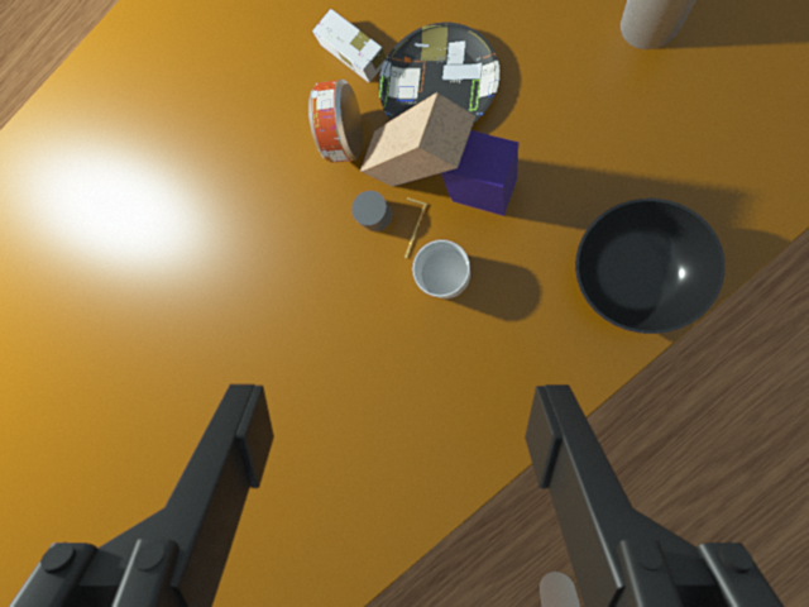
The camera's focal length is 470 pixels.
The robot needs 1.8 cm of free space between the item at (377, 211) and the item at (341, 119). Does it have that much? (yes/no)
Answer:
yes
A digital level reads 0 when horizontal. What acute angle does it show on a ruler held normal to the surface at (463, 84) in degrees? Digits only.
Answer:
90
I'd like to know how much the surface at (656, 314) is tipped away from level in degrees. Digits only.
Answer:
50
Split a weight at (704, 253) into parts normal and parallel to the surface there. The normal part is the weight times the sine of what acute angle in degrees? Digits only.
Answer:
24
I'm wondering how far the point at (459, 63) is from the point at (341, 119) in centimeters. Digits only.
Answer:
16.5
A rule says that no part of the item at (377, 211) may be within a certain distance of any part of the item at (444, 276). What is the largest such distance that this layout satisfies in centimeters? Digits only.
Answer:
6.2
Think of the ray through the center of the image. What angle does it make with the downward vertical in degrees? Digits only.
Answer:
14
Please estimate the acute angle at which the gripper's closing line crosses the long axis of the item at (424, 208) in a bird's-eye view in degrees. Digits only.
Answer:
69
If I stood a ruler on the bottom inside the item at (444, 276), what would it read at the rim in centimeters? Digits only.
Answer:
3.3
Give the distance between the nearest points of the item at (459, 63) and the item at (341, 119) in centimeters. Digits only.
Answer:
2.6
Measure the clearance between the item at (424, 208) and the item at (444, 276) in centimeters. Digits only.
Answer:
2.2
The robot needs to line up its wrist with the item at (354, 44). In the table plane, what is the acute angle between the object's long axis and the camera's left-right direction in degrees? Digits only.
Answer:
43
